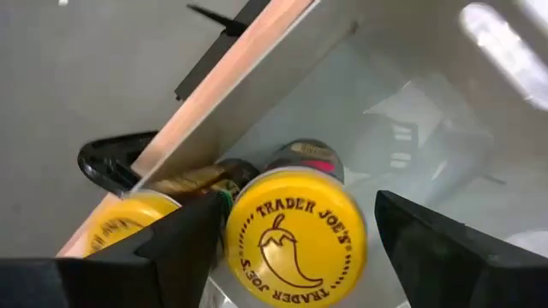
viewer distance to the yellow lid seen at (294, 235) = 7.7 centimeters
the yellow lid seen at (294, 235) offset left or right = Left 0.5 centimeters
